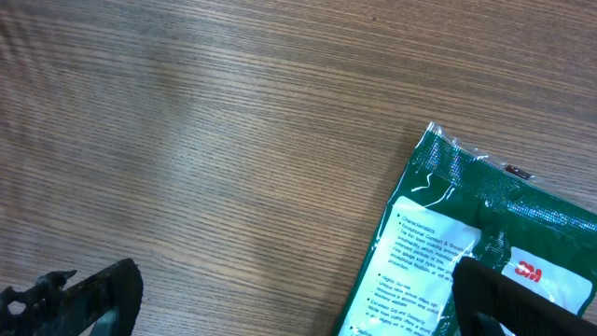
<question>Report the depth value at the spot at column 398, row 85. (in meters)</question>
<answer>0.181 meters</answer>
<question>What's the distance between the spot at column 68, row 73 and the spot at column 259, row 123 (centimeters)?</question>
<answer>11.8 centimeters</answer>
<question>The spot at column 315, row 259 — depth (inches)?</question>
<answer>7.2 inches</answer>
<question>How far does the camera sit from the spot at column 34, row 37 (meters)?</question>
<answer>0.178 meters</answer>
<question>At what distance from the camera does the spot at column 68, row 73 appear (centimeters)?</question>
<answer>17.9 centimeters</answer>
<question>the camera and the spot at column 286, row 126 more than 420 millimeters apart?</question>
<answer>no</answer>
